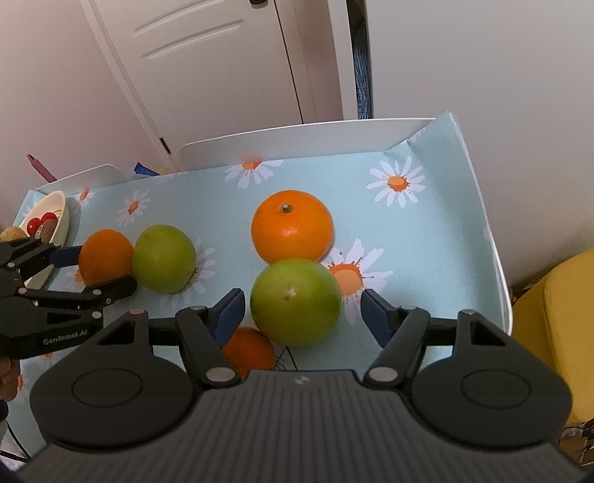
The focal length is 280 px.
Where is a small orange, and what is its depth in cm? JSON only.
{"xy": [291, 223], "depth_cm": 17.8}
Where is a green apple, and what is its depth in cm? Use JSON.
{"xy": [296, 294], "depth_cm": 12.3}
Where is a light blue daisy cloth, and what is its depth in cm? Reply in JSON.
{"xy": [413, 239], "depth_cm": 19.7}
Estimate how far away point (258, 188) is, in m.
0.26
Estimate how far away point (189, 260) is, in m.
0.20
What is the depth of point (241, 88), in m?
1.07
